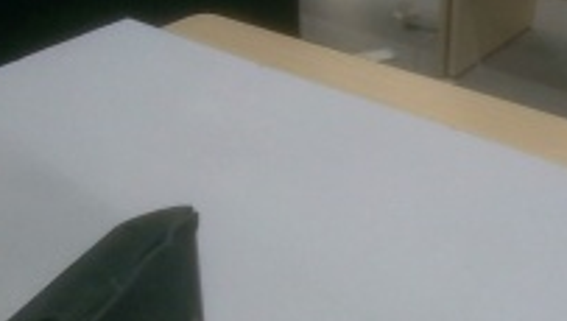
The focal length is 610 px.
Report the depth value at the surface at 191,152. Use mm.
454 millimetres
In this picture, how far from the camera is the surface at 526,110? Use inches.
19.6 inches
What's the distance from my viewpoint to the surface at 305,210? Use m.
0.386 metres
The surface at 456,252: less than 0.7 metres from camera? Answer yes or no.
yes
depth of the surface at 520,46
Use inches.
80.9 inches
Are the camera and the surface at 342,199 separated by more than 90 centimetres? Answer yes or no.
no
